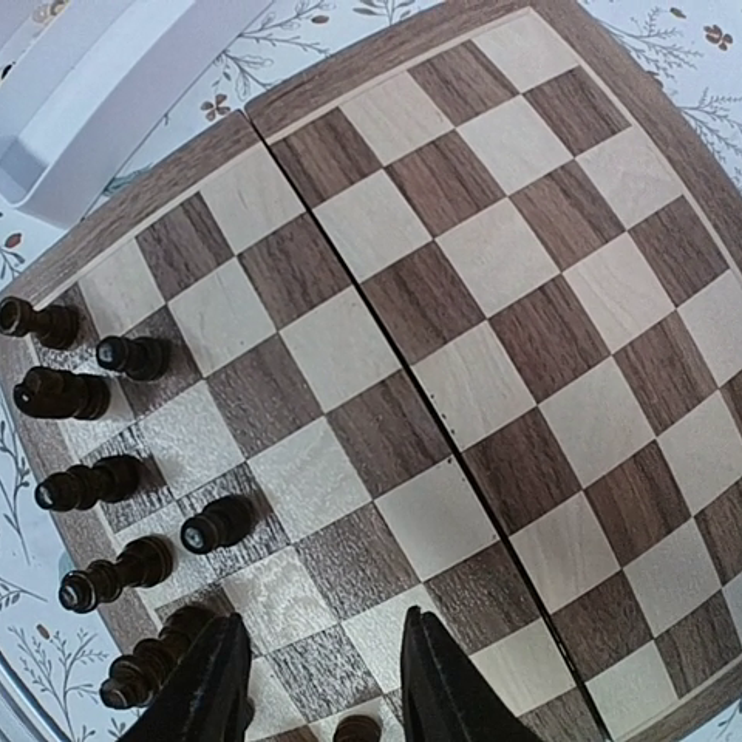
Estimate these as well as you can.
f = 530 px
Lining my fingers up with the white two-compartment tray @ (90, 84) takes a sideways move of 11.5 cm to the left.
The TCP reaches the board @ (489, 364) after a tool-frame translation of 5.2 cm to the right, 2.2 cm up and 7.8 cm forward.
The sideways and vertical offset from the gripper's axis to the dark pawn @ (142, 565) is 5.7 cm to the left and 3.8 cm down.
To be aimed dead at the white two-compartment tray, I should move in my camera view up.
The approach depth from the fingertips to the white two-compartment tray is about 20.5 cm.
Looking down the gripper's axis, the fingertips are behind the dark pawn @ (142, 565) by 5.3 cm.
